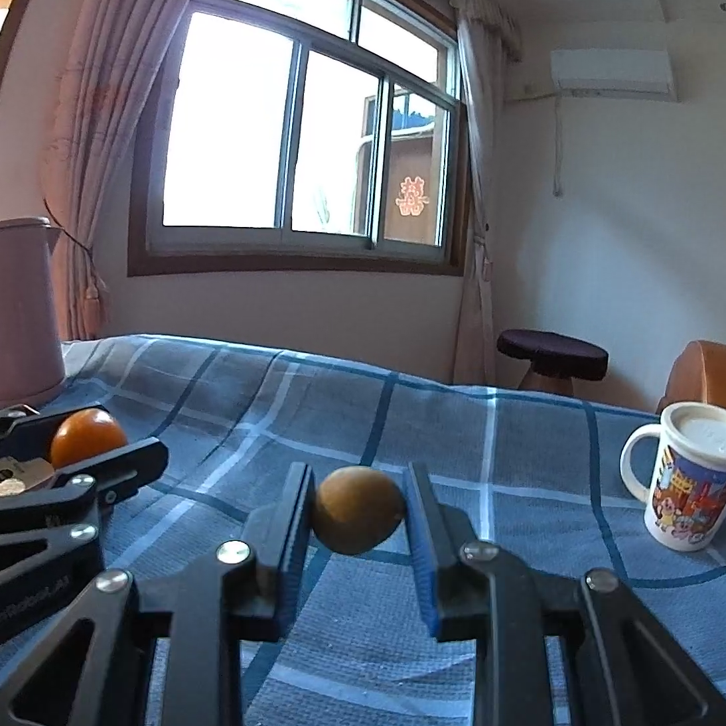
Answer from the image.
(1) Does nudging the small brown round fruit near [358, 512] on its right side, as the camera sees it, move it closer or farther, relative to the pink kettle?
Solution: closer
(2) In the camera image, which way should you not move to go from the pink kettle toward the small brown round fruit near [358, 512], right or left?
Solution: left
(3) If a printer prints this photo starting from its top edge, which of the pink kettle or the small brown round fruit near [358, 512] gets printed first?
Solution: the pink kettle
